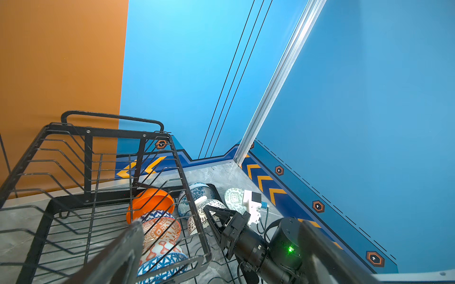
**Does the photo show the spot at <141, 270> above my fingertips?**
No.

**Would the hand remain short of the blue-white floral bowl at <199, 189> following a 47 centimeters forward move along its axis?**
no

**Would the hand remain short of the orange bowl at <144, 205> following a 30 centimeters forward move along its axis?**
no

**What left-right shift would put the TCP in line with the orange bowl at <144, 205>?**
The TCP must translate sideways to align with the orange bowl at <144, 205>, by 0.181 meters left.

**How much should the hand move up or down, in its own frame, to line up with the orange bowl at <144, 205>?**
The TCP, moving up or down in the tool frame to center on the orange bowl at <144, 205>, needs to go 0.215 meters down.

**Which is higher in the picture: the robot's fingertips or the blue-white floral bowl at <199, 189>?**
The blue-white floral bowl at <199, 189> is higher in the picture.

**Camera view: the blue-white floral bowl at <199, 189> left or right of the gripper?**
From the hand's current position, the blue-white floral bowl at <199, 189> is to the left.

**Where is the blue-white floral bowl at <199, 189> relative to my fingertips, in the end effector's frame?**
The TCP reaches the blue-white floral bowl at <199, 189> after a tool-frame translation of 0.062 meters left, 0.255 meters down and 0.306 meters forward.

